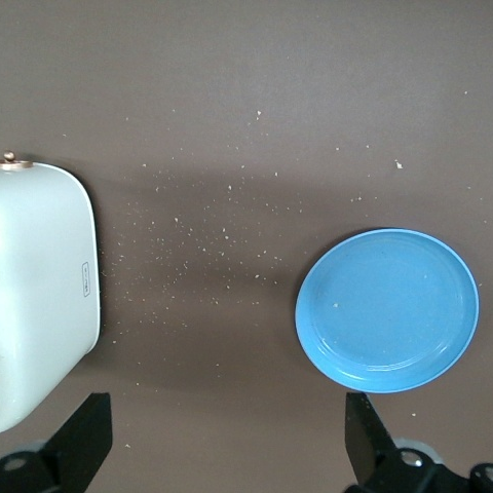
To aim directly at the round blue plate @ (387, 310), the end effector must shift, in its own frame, down.
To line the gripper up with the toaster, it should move 0.179 metres to the left and 0.026 metres up.
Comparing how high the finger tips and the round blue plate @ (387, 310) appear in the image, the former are lower.
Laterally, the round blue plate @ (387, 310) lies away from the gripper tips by 0.161 metres to the right.
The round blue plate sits 0.453 metres from the camera.
